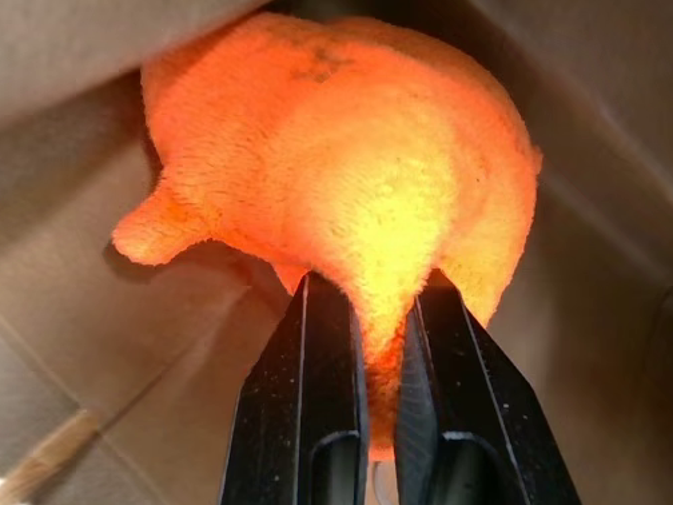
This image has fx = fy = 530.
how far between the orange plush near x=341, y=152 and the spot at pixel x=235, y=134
Roughly 2.4 cm.
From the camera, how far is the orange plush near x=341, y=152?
Looks like 8.6 cm.
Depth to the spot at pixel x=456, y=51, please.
That's 12.0 cm.
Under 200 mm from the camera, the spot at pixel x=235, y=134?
Yes
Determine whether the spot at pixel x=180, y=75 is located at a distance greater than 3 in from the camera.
Yes
